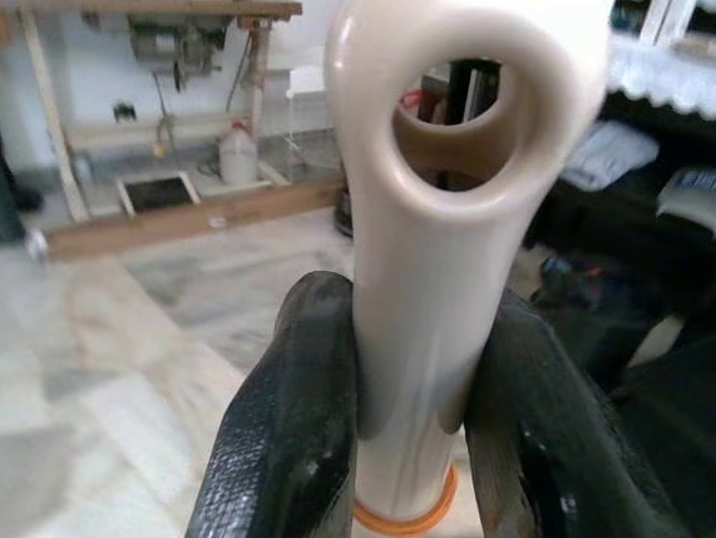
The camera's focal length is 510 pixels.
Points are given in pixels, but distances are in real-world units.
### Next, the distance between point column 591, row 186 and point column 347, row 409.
1.247 meters

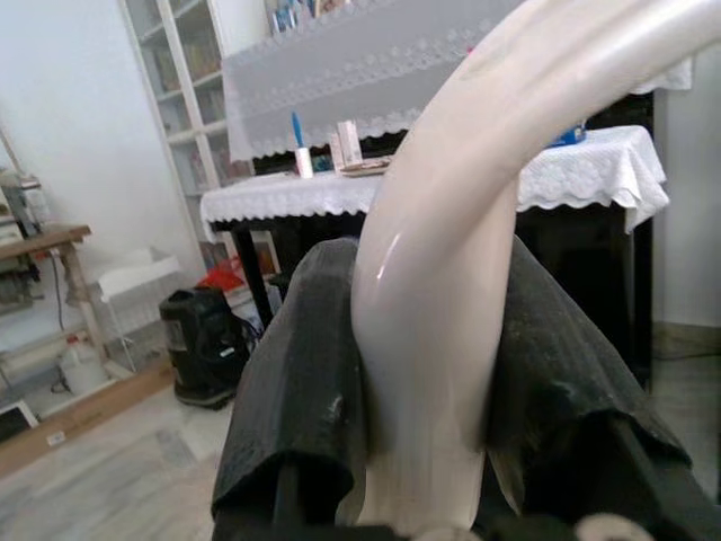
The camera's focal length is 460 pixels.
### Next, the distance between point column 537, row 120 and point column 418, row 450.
0.053 meters

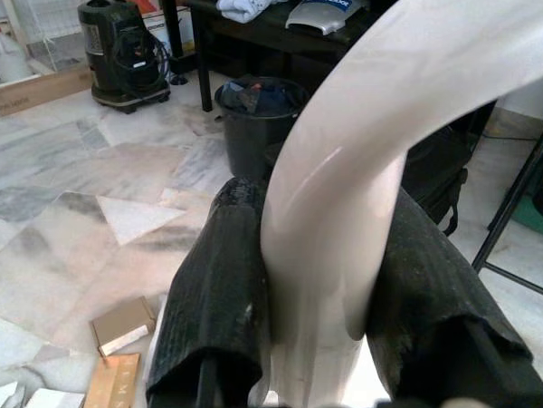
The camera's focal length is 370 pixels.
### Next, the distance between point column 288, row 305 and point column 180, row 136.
1.376 meters

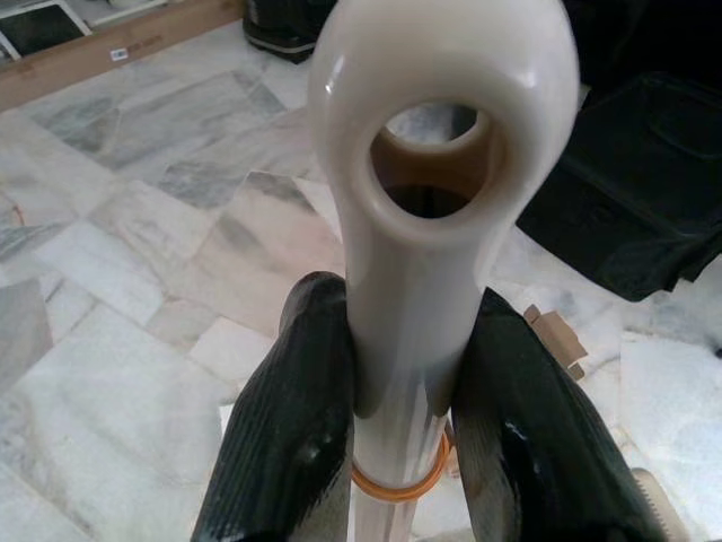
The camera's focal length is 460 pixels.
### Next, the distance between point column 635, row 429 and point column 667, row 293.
0.347 meters

